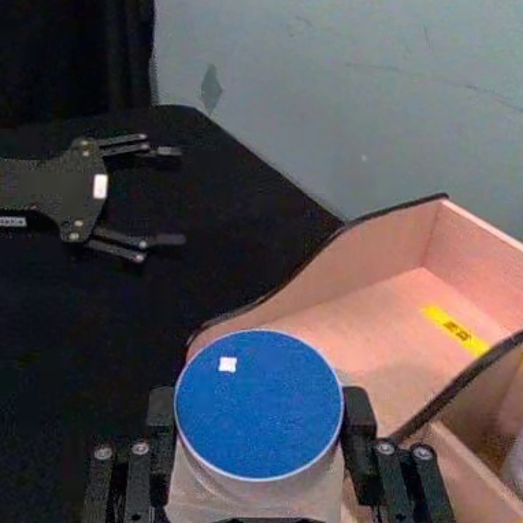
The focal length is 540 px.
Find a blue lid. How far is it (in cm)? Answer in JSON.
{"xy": [253, 407], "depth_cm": 14.7}
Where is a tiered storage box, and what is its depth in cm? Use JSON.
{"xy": [401, 307], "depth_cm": 34.2}
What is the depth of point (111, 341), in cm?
42.5
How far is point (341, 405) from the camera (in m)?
0.147
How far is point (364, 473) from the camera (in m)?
0.134
